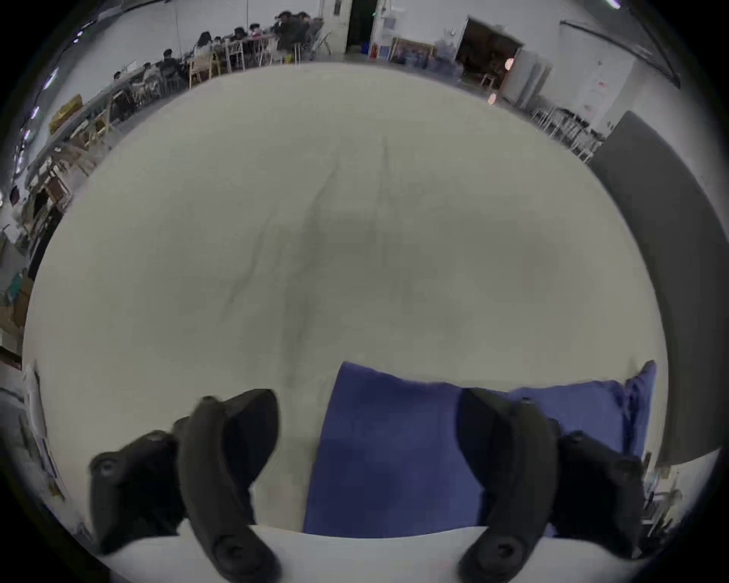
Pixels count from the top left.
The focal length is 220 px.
Prompt: Pixel 462,197 — depth?
a. 23.3 cm
b. 42.2 cm
Response: a

Prompt: depth of pixel 357,142
a. 23.7 cm
b. 11.7 cm
c. 16.7 cm
Response: a

Prompt: What's the 3D distance pixel 478,202 to pixel 363,148?
a. 16.0 cm
b. 9.2 cm
Response: a

Prompt: What is the distance between the camera and pixel 261,125?
a. 23.9 cm
b. 11.7 cm
Response: a

Prompt: How far off is pixel 522,221 from whoever took this picture?
a. 9.5 cm
b. 14.8 cm
c. 23.0 cm
Response: c

Prompt: How far is pixel 363,148 from me, looking through this camera?
a. 37.4 cm
b. 59.4 cm
c. 94.5 cm
d. 23.5 cm
Response: d

Prompt: Camera-to-pixel 478,202 range?
a. 23.2 cm
b. 16.3 cm
Response: a

